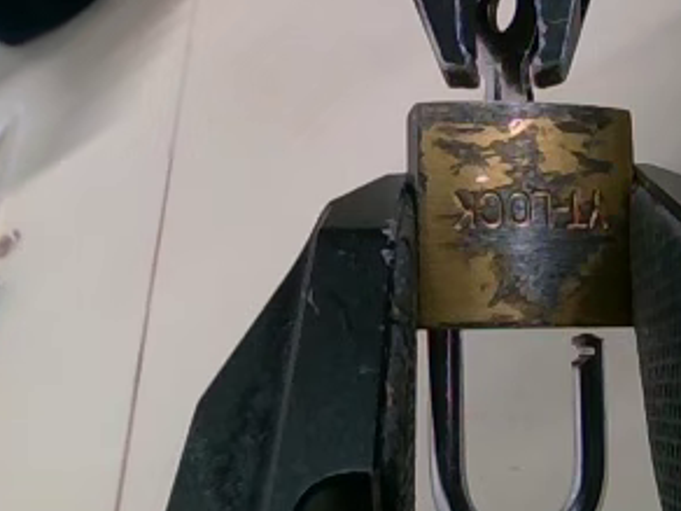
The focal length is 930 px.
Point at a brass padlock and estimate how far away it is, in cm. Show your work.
Location: (521, 180)
Edges: (521, 103), (521, 325)
Size in the image = 325 − 103 = 222 px
Physical size ≈ 2.4 cm
Depth = focal length × physical size ÷ size in the image = 930 × 2.4 ÷ 222 = 10.1 cm
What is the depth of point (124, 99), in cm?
58.6
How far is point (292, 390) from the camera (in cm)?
6.4
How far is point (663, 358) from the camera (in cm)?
8.4
